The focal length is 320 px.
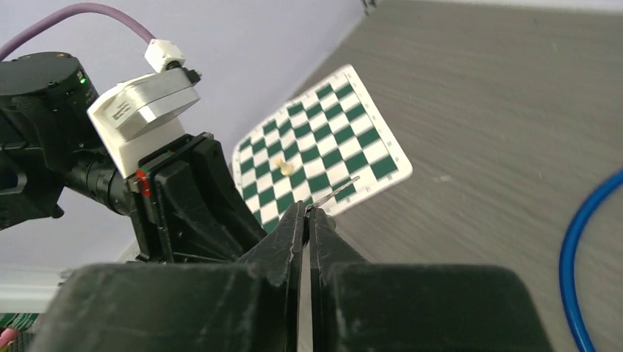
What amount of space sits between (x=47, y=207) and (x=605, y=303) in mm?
507

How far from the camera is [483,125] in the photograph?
1.478 feet

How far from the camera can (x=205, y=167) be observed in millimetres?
233

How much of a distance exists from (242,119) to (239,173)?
0.164m

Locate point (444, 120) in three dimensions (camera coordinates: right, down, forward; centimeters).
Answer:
(20.4, -8.8, 49.1)

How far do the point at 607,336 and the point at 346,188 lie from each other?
339 millimetres

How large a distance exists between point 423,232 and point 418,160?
11.6cm

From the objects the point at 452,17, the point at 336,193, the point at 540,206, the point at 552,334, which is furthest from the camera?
the point at 452,17

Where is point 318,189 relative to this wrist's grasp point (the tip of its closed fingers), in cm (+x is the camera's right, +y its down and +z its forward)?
(1.2, 0.5, 40.0)

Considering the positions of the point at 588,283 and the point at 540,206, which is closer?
the point at 588,283

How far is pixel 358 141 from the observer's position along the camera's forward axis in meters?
0.560

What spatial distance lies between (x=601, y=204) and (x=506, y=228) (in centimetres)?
9.2

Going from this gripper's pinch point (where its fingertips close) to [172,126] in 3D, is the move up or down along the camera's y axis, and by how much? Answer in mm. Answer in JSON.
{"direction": "up", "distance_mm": 53}

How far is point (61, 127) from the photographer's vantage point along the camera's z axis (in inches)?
9.31

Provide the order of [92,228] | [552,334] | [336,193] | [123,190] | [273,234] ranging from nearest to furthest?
[273,234]
[123,190]
[552,334]
[336,193]
[92,228]

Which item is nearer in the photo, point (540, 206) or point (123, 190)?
point (123, 190)

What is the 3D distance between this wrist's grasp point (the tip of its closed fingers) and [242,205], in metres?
0.119

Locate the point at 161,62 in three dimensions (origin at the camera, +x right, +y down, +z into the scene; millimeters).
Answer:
(-100, -76, 208)

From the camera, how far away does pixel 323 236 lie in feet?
0.337

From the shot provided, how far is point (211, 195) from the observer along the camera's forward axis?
0.246 meters

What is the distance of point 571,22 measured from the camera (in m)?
0.463

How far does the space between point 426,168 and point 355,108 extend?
8.09 inches

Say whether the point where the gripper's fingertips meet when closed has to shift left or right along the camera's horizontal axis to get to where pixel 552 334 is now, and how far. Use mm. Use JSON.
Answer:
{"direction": "right", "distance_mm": 233}

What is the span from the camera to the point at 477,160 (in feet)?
1.412

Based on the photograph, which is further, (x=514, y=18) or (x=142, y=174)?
(x=514, y=18)

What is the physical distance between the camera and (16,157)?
0.239m

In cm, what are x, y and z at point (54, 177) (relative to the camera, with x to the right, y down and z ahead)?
(-21.5, 0.0, 26.1)
